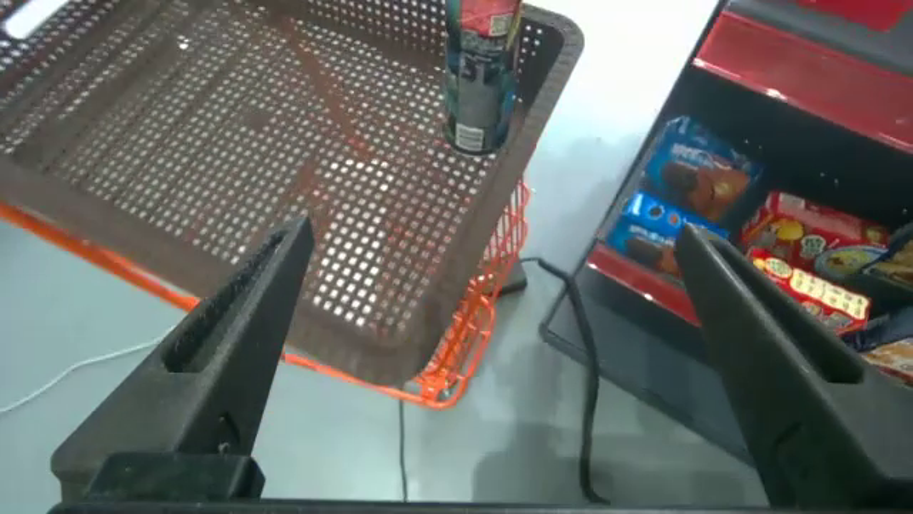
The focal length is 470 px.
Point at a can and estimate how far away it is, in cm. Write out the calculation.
Pixel: (482, 113)
Edges: (446, 75), (514, 77)
Apparent size = sqrt((514 - 446)**2 + (77 - 75)**2) = 68 px
True size ~ 5.4 cm
Distance from the camera = focal length * true size / apparent size = 470 * 5.4 / 68 = 37.3 cm
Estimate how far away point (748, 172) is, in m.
0.648
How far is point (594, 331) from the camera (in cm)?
106.0
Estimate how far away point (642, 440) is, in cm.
102.1
